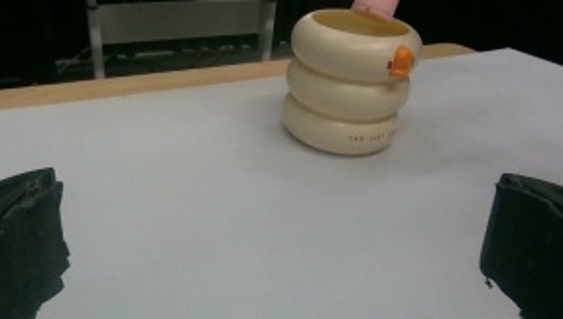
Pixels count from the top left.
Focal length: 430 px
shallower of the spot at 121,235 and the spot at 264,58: the spot at 121,235
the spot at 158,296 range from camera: 21.8 cm
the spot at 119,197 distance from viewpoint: 28.1 cm
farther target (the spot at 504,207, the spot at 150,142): the spot at 150,142
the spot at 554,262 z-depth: 8.4 cm
